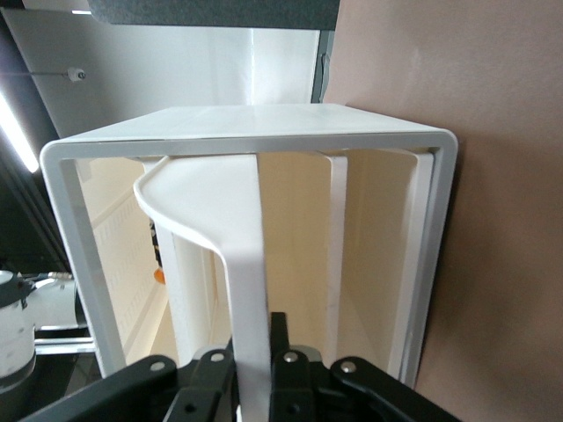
The point at (332, 200) is at a depth of 0.260 meters.
distance from the point at (243, 127) to the point at (114, 258) is roughly 0.166 meters
A string stretched from the point at (332, 200) to the point at (460, 258) would measure 0.108 meters.
As the crow flies, the point at (387, 147) to the point at (192, 352) is 0.234 meters.
The point at (114, 258) lies at roughly 0.305 meters from the camera.
In terms of distance to the camera, between the point at (225, 172) and the point at (387, 147) the larger belongs to the point at (387, 147).
